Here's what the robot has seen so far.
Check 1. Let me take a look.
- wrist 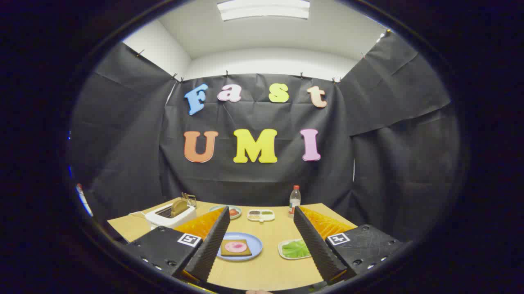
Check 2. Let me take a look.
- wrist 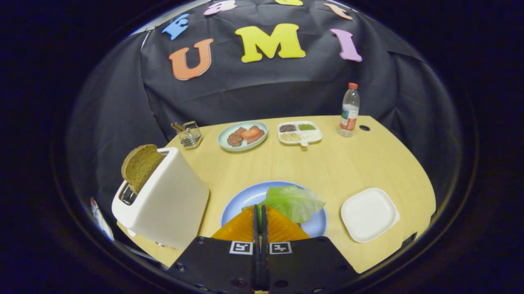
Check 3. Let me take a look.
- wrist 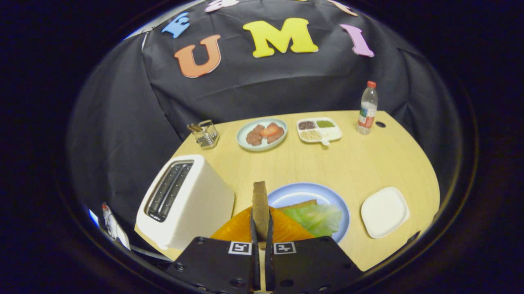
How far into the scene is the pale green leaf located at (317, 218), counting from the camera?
The pale green leaf located at (317, 218) sits about 210 mm away.
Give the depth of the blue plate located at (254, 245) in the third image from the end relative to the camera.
Close to 362 mm.
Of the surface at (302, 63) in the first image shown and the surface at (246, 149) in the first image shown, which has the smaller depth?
Looks like the surface at (246, 149) in the first image shown.
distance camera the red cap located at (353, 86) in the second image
Maybe 318 mm.
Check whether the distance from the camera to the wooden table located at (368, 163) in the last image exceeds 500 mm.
no
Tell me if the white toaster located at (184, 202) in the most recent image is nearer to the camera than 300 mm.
yes
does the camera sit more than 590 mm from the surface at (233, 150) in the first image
yes
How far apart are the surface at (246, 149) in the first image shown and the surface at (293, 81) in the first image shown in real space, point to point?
Roughly 923 mm.
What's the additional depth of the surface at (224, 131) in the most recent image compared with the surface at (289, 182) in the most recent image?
297 mm farther.
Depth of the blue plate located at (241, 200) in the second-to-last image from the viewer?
Somewhere near 271 mm.
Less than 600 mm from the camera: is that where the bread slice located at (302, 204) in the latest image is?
yes
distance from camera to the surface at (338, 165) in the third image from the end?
Maybe 1002 mm.
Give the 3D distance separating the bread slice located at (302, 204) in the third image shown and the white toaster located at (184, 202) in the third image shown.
227 mm
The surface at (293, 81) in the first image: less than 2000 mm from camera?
yes
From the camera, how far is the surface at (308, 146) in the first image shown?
It's 1067 mm away.
